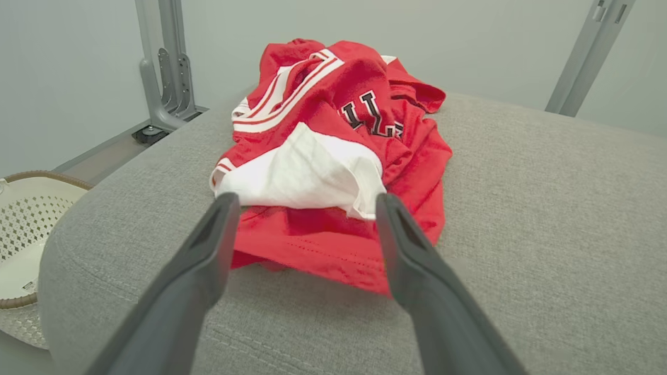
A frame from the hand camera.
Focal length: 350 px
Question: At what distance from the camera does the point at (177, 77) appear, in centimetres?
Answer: 97.3 cm

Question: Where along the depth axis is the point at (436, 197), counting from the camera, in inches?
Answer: 10.9 in

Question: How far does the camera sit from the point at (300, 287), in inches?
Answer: 9.0 in

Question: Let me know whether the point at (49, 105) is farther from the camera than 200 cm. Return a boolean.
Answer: False

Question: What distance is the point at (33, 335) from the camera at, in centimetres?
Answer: 42.0 cm

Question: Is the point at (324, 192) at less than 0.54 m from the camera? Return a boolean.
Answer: True

